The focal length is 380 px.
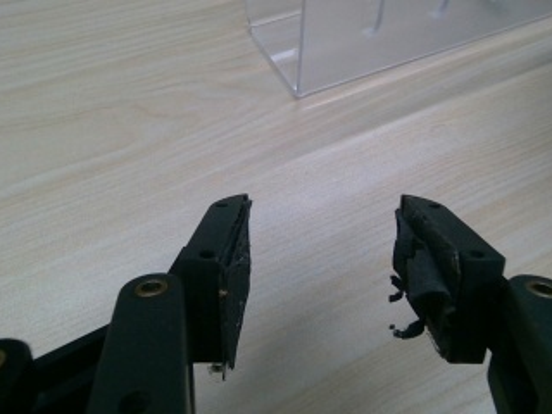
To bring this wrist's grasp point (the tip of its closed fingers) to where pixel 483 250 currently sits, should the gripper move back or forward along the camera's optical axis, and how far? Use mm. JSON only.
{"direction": "back", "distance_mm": 40}

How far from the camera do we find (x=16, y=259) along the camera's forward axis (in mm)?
152

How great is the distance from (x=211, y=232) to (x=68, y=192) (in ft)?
0.367

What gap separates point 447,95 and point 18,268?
0.217 m

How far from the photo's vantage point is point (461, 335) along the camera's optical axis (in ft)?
0.243

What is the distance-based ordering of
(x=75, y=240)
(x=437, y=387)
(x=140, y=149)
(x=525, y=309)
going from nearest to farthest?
(x=525, y=309)
(x=437, y=387)
(x=75, y=240)
(x=140, y=149)

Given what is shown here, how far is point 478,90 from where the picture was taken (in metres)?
0.200

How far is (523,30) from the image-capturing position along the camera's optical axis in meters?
0.227

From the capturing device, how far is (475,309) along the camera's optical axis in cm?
7.2

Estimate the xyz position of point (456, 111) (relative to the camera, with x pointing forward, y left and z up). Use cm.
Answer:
(19.3, -9.5, 5.1)

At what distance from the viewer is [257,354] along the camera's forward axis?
0.133 meters

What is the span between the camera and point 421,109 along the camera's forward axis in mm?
193

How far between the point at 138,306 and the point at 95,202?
0.375ft

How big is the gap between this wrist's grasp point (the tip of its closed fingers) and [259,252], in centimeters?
4.7

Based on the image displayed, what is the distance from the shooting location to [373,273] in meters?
0.148

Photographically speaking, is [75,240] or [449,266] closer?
[449,266]

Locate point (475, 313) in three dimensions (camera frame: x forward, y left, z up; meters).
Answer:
(0.072, -0.040, -0.021)

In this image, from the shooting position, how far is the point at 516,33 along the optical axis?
8.86 inches

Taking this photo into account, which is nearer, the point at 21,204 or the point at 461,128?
the point at 21,204

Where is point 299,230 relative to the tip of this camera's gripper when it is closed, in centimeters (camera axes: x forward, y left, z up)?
(4.5, 0.5, -0.2)

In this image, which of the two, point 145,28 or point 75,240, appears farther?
point 145,28

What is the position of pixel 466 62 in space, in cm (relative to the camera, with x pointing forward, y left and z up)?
(21.2, -11.1, 8.4)

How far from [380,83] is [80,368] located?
190 millimetres

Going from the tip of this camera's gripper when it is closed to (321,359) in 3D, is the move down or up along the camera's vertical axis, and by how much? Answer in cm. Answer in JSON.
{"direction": "down", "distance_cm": 4.6}

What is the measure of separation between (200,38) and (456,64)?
15.0 centimetres

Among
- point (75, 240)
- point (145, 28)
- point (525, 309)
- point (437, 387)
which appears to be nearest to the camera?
point (525, 309)

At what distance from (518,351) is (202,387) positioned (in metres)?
0.101
